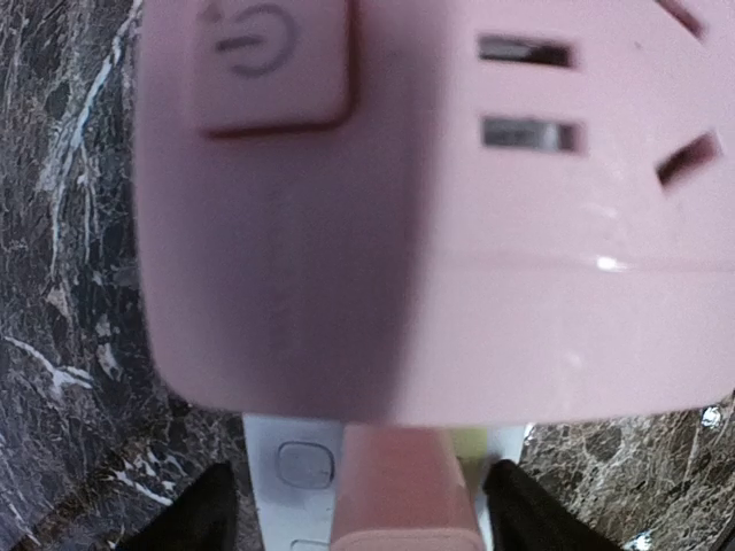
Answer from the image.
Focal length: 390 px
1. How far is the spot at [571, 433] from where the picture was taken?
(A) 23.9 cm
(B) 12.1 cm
(B) 12.1 cm
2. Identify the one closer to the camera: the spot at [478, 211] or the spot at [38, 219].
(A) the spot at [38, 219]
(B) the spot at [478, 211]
(B) the spot at [478, 211]
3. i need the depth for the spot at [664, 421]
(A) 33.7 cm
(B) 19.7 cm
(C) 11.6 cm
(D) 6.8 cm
(C) 11.6 cm
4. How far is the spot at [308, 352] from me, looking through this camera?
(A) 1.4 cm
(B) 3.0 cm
(B) 3.0 cm
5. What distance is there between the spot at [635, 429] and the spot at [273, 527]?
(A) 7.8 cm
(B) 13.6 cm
(B) 13.6 cm
